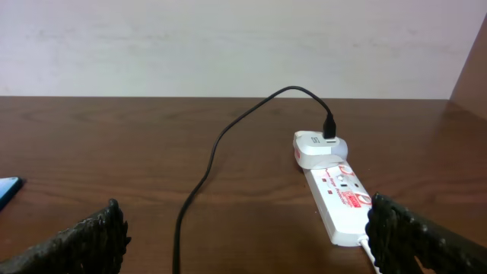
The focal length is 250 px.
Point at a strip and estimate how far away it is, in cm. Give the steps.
Position in the image: (340, 199)
Endpoints: (313, 131), (361, 245)
Size in the image = √((361 − 313)² + (245 − 131)²) = 124 px
Physical size ≈ 15.7 cm
Distance = focal length × physical size ÷ size in the image = 250 × 15.7 ÷ 124 = 31.7 cm
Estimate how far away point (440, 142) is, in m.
0.456
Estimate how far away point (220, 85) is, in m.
0.604
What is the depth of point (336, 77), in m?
0.602
